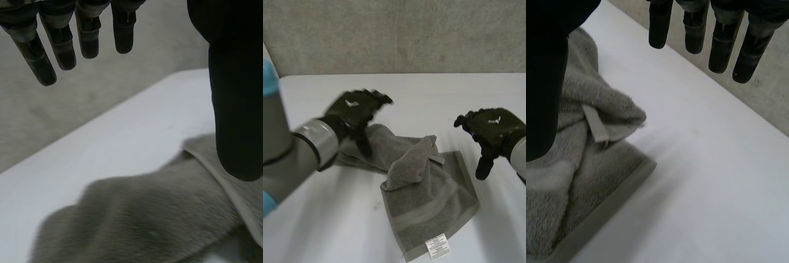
The estimated depth of the surface at (626, 58) from the camera is 53.3 centimeters.
The range from the camera to the surface at (675, 219) is 26.9 centimeters.
Looking through the camera, the surface at (685, 144) is about 39.1 centimeters away.
Of the surface at (787, 113) and the surface at (555, 247), the one sitting further away is the surface at (787, 113).
Measured from the camera, the surface at (722, 149) is 43.3 centimeters away.
Measured from the camera, the surface at (705, 237) is 27.0 centimeters away.
